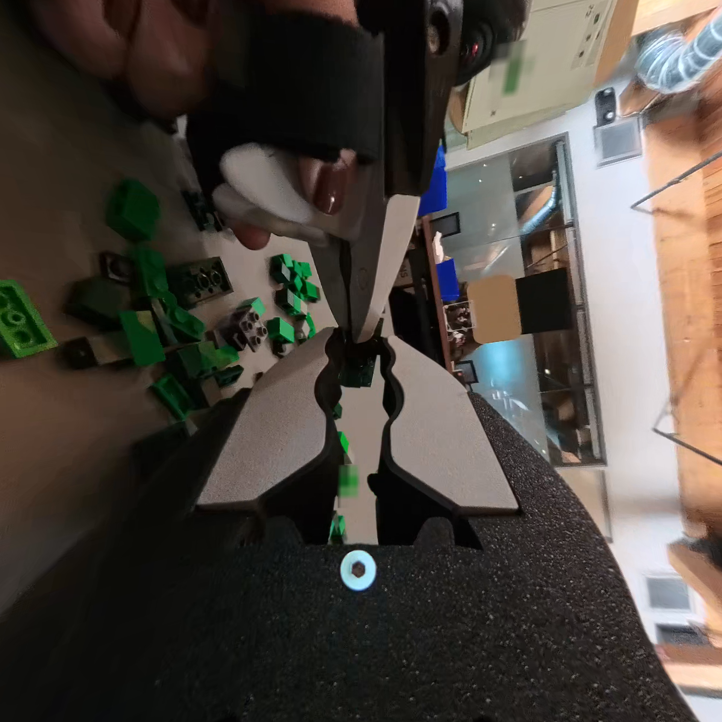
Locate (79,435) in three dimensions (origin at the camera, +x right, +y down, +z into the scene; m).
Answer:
(-0.071, 0.019, 0.077)

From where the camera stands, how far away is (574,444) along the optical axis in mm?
3638

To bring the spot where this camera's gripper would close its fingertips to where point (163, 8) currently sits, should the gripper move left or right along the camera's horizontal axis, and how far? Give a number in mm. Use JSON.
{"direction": "left", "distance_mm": 46}

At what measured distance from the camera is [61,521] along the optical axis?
7.1cm

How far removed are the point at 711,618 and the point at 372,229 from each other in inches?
232.97

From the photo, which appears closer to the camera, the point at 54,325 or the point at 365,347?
the point at 54,325

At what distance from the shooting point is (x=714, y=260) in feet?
9.621

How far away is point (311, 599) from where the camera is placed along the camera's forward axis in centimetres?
4.6

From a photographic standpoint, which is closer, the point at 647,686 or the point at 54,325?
the point at 647,686

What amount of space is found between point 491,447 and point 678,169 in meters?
4.634

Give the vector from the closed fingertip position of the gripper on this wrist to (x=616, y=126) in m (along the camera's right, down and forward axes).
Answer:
(2.593, -2.363, 2.927)

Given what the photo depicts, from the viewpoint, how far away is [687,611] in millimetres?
3489

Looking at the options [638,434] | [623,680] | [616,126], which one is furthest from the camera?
[638,434]

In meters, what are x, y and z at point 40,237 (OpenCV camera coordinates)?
(-0.080, -0.031, 0.075)

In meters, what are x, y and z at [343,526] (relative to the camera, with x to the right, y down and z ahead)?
(-0.012, 0.114, 0.208)

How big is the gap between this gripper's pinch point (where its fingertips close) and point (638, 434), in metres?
4.585

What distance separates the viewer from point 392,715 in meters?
0.036

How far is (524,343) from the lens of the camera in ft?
11.926

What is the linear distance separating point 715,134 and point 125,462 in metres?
4.705

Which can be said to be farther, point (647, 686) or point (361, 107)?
point (361, 107)

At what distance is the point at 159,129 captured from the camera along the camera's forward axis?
0.116 m

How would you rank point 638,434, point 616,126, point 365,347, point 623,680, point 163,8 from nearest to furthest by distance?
point 623,680
point 163,8
point 365,347
point 616,126
point 638,434

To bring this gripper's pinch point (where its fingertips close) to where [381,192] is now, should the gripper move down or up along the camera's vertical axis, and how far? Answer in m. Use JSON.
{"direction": "up", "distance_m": 0.042}

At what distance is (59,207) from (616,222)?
14.476ft

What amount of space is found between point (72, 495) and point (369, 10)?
14.8 cm

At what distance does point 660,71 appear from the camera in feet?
7.257

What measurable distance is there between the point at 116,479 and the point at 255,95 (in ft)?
0.351
